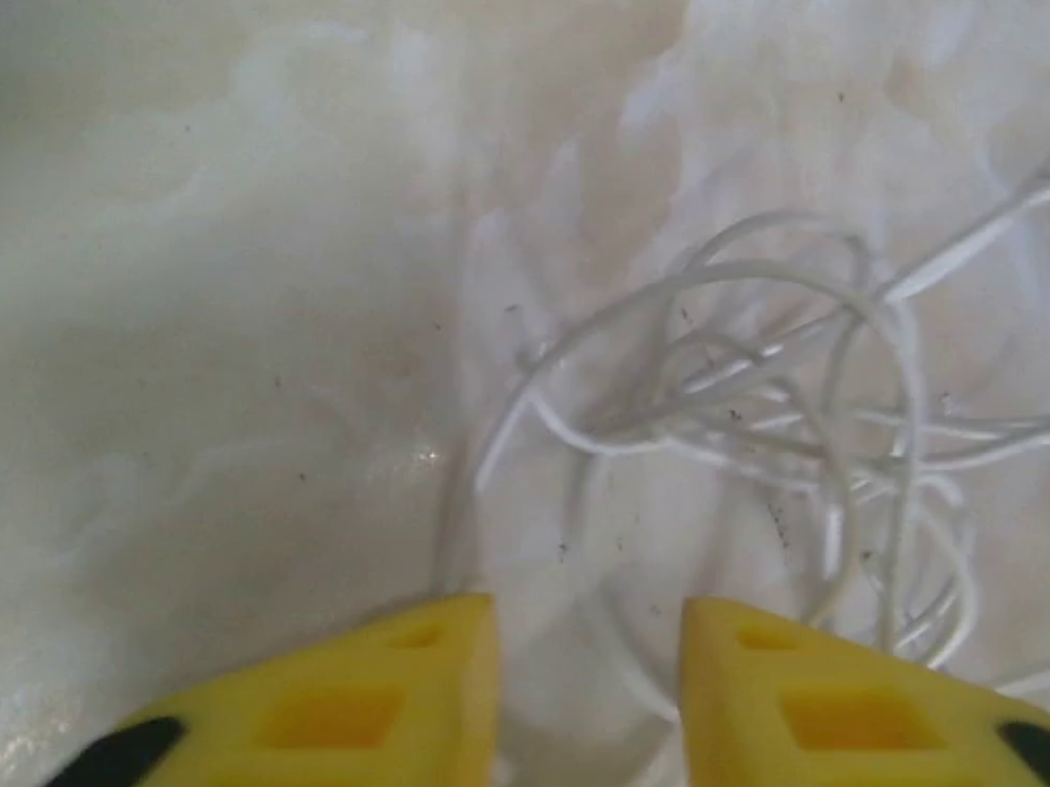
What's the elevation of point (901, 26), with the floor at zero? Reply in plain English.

Its height is 0.000 m.

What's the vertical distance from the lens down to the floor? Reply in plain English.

The camera is at 0.101 m.

